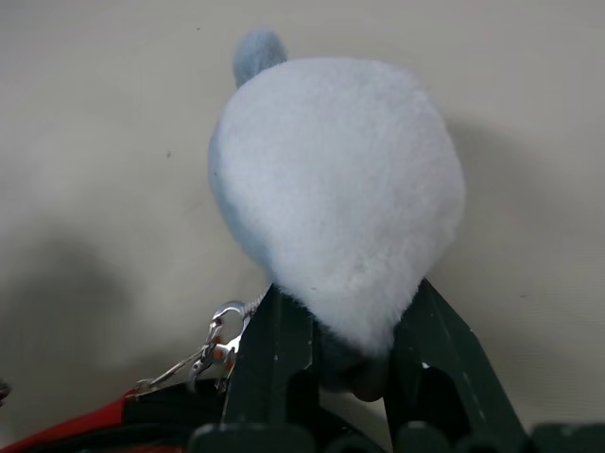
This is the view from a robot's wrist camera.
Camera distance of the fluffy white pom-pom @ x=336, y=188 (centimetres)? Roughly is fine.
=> 6 cm
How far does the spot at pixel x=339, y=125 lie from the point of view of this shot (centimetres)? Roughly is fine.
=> 7 cm
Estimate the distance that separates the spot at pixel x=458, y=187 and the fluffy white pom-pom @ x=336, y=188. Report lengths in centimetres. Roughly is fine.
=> 3 cm
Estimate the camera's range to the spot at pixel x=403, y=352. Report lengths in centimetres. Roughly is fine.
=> 6 cm
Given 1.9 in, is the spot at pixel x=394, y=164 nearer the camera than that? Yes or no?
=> no
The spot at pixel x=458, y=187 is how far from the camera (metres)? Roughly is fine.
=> 0.07 m
